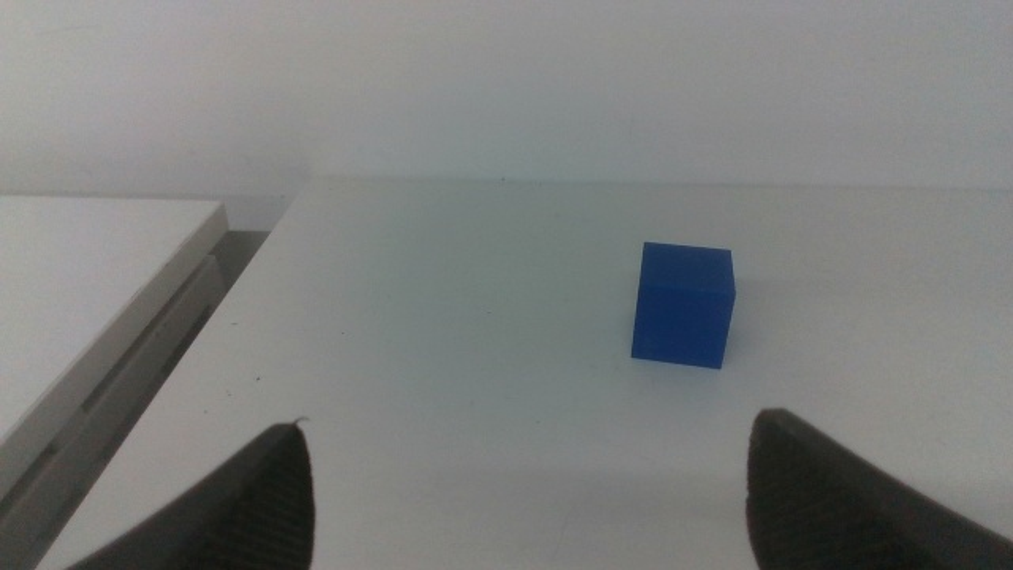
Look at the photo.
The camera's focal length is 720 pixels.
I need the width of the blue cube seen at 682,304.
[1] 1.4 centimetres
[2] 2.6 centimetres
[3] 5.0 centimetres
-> 3
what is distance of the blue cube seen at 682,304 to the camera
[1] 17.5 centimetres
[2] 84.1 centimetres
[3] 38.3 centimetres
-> 3
